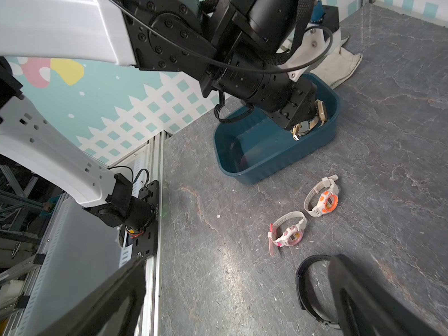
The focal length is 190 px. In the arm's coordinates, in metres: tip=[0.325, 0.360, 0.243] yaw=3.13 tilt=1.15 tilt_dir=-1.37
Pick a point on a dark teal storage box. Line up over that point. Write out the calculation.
Dark teal storage box: pixel (277, 163)
Spot straight below the gripper: (307, 298)
Gap right in the picture ~ -0.009 m
Gap up in the picture ~ 0.194 m
Picture right, in the arm's axes = (cos(yaw), sin(yaw)) = (cos(3.13), sin(3.13)) = (-1.000, 0.012)
Picture up, in the arm's axes = (-sin(yaw), cos(yaw)) = (-0.012, -1.000)
Move = gap right * picture right + gap up * picture up = -0.009 * (-1.000, 0.012) + 0.194 * (-0.012, -1.000) = (0.007, -0.194) m
Target = tip + move = (0.325, 0.360) + (0.007, -0.194) = (0.332, 0.166) m
Distance to move = sqrt(0.007**2 + (-0.194)**2) = 0.194 m
Lined up already (within 0.02 m)? 0.194 >= 0.02, so no
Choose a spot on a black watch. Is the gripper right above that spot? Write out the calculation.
Black watch: pixel (309, 286)
Spot straight below the gripper: (307, 298)
Gap right in the picture ~ 0.005 m
Gap up in the picture ~ 0.014 m
Picture right, in the arm's axes = (cos(yaw), sin(yaw)) = (cos(3.13), sin(3.13)) = (-1.000, 0.012)
Picture up, in the arm's axes = (-sin(yaw), cos(yaw)) = (-0.012, -1.000)
Move = gap right * picture right + gap up * picture up = 0.005 * (-1.000, 0.012) + 0.014 * (-0.012, -1.000) = (-0.005, -0.014) m
Target = tip + move = (0.325, 0.360) + (-0.005, -0.014) = (0.320, 0.346) m
Distance to move = sqrt((-0.005)**2 + (-0.014)**2) = 0.015 m
Lined up (within 0.02 m)? 0.015 < 0.02, so yes
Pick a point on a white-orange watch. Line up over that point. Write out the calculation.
White-orange watch: pixel (322, 201)
Spot straight below the gripper: (307, 298)
Gap right in the picture ~ 0.049 m
Gap up in the picture ~ 0.113 m
Picture right, in the arm's axes = (cos(yaw), sin(yaw)) = (cos(3.13), sin(3.13)) = (-1.000, 0.012)
Picture up, in the arm's axes = (-sin(yaw), cos(yaw)) = (-0.012, -1.000)
Move = gap right * picture right + gap up * picture up = 0.049 * (-1.000, 0.012) + 0.113 * (-0.012, -1.000) = (-0.050, -0.112) m
Target = tip + move = (0.325, 0.360) + (-0.050, -0.112) = (0.275, 0.248) m
Distance to move = sqrt((-0.050)**2 + (-0.112)**2) = 0.123 m
Lined up already (within 0.02 m)? 0.123 >= 0.02, so no
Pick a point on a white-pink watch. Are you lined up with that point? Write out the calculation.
White-pink watch: pixel (288, 234)
Spot straight below the gripper: (307, 298)
Gap right in the picture ~ -0.008 m
Gap up in the picture ~ 0.075 m
Picture right, in the arm's axes = (cos(yaw), sin(yaw)) = (cos(3.13), sin(3.13)) = (-1.000, 0.012)
Picture up, in the arm's axes = (-sin(yaw), cos(yaw)) = (-0.012, -1.000)
Move = gap right * picture right + gap up * picture up = -0.008 * (-1.000, 0.012) + 0.075 * (-0.012, -1.000) = (0.007, -0.075) m
Target = tip + move = (0.325, 0.360) + (0.007, -0.075) = (0.332, 0.285) m
Distance to move = sqrt(0.007**2 + (-0.075)**2) = 0.075 m
Lined up (within 0.02 m)? 0.075 >= 0.02, so no
